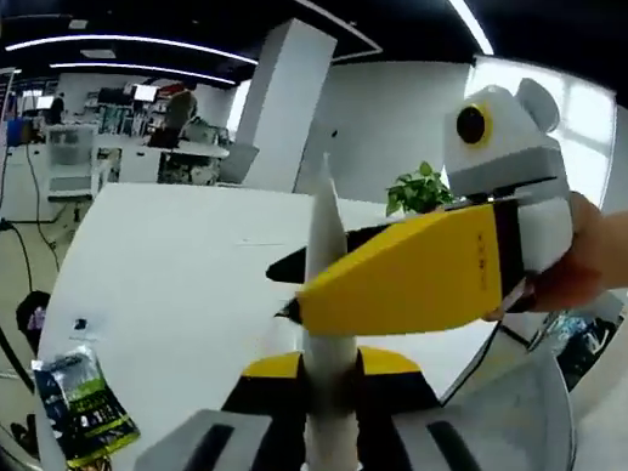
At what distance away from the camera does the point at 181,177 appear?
2624 millimetres

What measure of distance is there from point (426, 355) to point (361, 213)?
105.4 centimetres

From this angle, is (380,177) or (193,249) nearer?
(193,249)

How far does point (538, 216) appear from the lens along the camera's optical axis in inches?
2.23

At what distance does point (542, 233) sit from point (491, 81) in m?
3.010

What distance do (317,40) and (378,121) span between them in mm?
1341

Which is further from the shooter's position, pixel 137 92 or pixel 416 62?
pixel 137 92

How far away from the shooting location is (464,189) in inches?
5.52

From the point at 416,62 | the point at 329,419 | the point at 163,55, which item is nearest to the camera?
the point at 329,419

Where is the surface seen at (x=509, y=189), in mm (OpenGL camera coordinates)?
(106, 25, -108)

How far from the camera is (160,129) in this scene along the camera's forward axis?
1.978 meters

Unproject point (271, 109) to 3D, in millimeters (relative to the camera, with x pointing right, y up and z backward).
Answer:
(-507, 1435, -2670)

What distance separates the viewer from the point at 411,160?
8.830 feet

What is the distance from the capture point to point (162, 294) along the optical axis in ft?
1.309

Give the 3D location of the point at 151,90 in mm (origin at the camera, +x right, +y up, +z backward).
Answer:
(-3083, 2654, -3483)

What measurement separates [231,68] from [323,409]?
20.158 feet

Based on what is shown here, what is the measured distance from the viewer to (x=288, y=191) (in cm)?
328.3

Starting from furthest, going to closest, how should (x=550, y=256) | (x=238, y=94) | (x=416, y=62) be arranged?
(x=238, y=94) > (x=416, y=62) > (x=550, y=256)

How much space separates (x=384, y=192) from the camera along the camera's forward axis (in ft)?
9.705

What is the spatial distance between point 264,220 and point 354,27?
2.947 meters

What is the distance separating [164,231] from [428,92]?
3.048m

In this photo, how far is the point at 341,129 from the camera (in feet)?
11.187
